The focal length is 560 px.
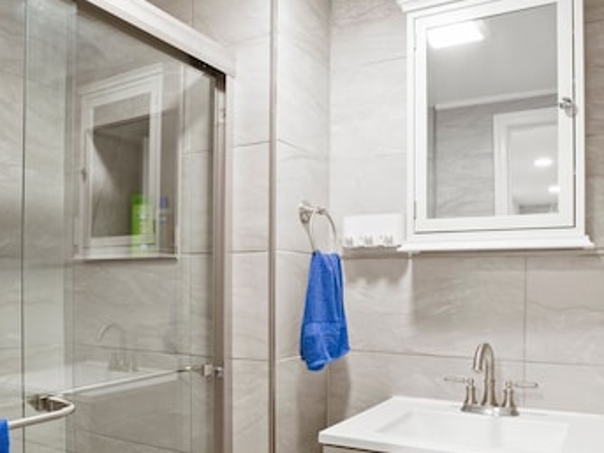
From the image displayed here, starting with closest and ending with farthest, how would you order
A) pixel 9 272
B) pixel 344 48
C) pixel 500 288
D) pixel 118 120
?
1. pixel 9 272
2. pixel 118 120
3. pixel 500 288
4. pixel 344 48

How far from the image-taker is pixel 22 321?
113 cm

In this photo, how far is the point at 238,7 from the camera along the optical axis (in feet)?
5.81

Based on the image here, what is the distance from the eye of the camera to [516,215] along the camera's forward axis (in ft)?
5.20

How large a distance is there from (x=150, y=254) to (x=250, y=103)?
57cm

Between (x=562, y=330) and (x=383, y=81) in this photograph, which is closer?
(x=562, y=330)

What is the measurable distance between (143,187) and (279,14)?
27.3 inches

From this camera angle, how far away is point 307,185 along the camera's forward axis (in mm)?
1826

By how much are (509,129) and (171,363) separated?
1159 millimetres

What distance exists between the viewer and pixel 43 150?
3.93 feet

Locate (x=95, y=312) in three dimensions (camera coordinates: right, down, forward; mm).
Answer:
(-474, 201, 1273)

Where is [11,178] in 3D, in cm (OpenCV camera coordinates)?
(-58, -9, 114)

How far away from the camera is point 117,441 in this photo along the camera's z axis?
130cm

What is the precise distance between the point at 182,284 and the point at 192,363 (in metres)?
0.23

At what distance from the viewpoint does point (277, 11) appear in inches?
67.7

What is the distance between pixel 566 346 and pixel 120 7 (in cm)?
147

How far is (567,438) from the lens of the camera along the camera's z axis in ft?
4.47

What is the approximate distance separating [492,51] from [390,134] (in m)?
0.39

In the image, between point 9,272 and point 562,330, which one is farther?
point 562,330

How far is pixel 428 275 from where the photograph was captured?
178 centimetres

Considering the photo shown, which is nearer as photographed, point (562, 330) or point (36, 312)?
point (36, 312)

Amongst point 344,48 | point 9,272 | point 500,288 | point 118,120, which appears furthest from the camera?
point 344,48

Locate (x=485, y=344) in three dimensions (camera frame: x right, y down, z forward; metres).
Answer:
(0.55, 0.36, 1.63)
